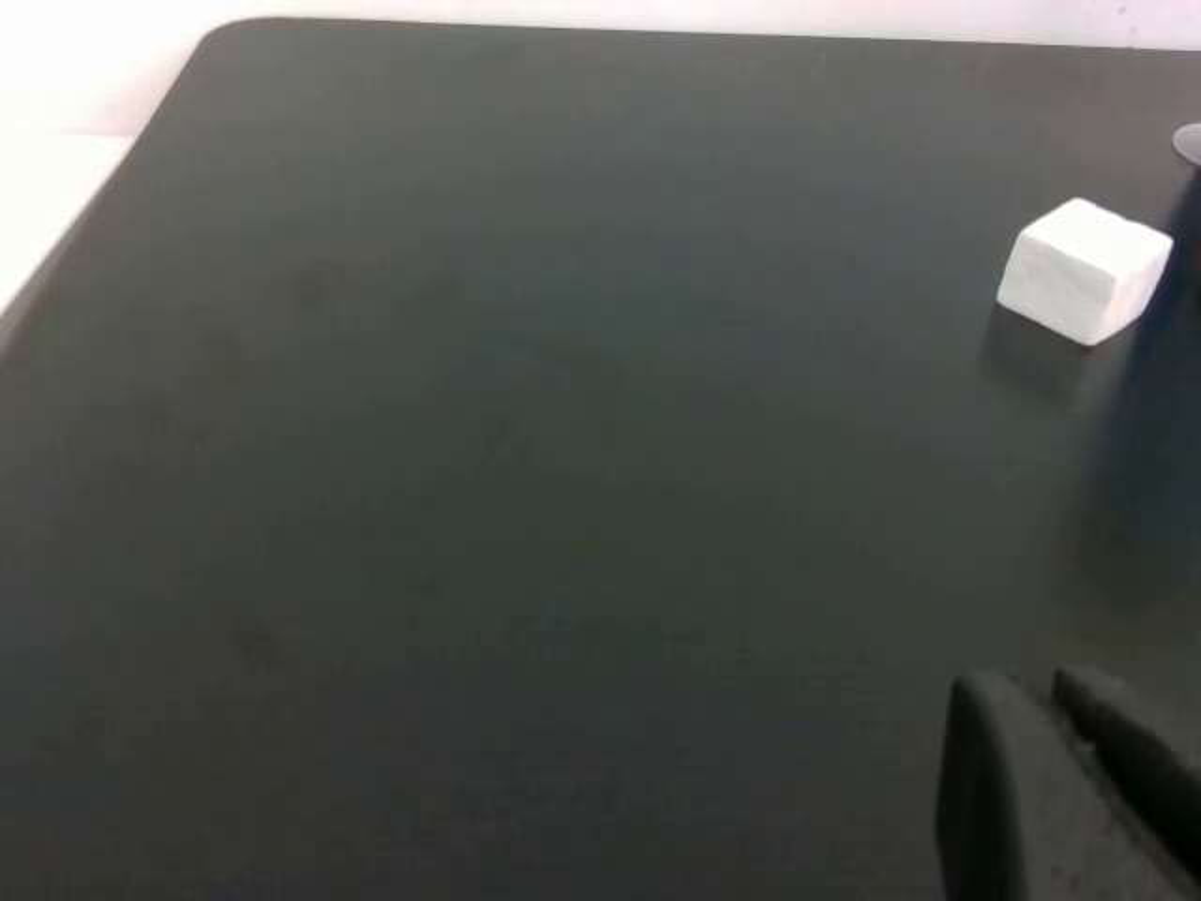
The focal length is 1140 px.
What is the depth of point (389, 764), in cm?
22.3
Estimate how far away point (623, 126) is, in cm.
47.4
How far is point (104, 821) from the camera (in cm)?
21.1
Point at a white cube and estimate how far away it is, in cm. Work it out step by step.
Position in the image: (1085, 267)
Edges: (1016, 244), (1150, 300)
Apparent size = √((1150 − 1016)² + (300 − 244)²) = 145 px
Actual size ≈ 4.7 cm
Distance = focal length × actual size ÷ apparent size = 1140 × 4.7 ÷ 145 = 37.0 cm
